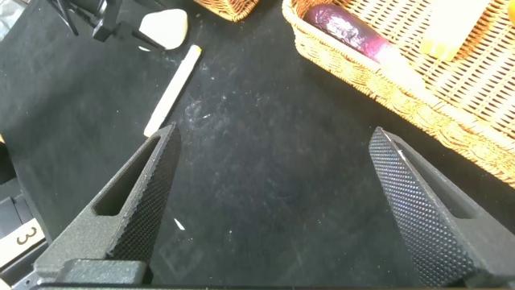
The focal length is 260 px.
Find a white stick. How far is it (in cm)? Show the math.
Location: (179, 79)
Edges: (147, 136), (197, 47)
Size in the image = √((197 - 147)² + (136 - 47)²) = 102 px
Physical size ≈ 15.5 cm
Depth = focal length · physical size / size in the image = 260 · 15.5 / 102 = 39.5 cm
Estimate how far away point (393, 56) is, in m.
0.250
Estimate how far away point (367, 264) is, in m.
0.256
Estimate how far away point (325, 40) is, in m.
0.254
